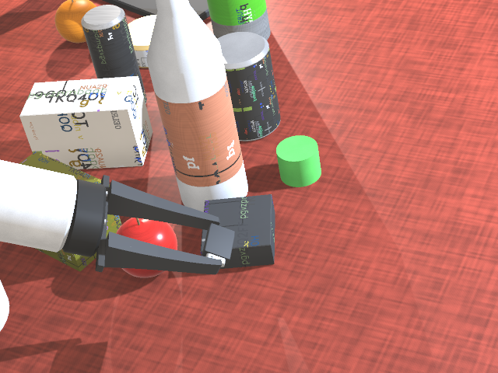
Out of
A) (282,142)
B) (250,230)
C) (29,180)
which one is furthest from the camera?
(282,142)

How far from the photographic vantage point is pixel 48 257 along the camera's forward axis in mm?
1142

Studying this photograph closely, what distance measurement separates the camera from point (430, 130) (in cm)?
121.3

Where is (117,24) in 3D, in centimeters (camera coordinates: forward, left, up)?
(124.6, 15.5, 19.1)

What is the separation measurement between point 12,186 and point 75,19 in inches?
23.83

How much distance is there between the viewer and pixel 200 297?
1.06m

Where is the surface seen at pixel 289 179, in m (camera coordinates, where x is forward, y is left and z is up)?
(1.168, -0.044, 0.007)

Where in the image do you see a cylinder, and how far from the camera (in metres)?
(299, 161), 1.146 metres

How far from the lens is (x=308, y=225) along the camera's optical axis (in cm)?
111.9

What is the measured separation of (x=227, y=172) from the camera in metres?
1.13

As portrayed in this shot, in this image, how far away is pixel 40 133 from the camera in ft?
4.02

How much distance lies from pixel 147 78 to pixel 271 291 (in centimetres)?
44.2

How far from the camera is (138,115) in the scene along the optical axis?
123.3 cm

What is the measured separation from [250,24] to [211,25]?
0.10 m

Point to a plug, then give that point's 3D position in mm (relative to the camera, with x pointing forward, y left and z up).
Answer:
[219,243], at (960, 27, -52)

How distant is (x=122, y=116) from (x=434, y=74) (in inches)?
15.26

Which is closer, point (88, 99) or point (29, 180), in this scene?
point (29, 180)

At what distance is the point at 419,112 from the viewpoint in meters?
1.24
